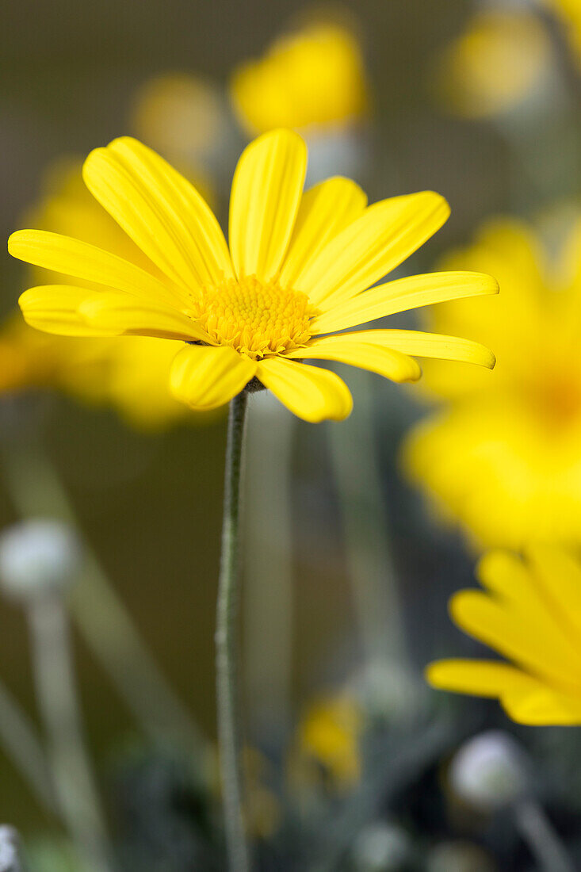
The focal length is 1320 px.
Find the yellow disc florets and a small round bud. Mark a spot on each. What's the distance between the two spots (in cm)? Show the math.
Yellow disc florets: at (257, 316), depth ≈ 14.6 cm
Small round bud: at (488, 770), depth ≈ 16.9 cm
Difference in the image plane ≈ 6.3 cm
Depth difference = 16.9 - 14.6 = 2.3 cm
Straight-line distance = √(difference in the image plane² + depth difference²) = √(6.3² + 2.3²) = 6.7 cm
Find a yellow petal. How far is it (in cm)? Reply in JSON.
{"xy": [403, 298], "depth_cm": 14.0}
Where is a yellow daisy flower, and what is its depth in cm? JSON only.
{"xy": [250, 280], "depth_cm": 15.3}
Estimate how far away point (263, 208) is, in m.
0.154
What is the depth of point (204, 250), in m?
0.153
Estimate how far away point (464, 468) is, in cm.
24.3
